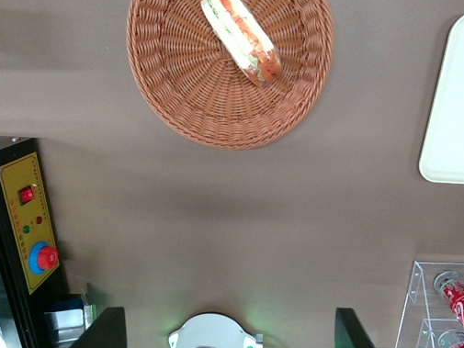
If I wanted my jaws lined up with the sandwich near (250, 47), how far would I slide sideways (centimeters)?
right: 0.2 cm
Along the gripper's pointing direction, would the sandwich near (250, 47) lie beyond a 10 cm advance?
a: Yes
b: No
a
Should the gripper go up or down in the onboard camera view so it's aimed squarely at the sandwich near (250, 47)?
a: down
b: up
b
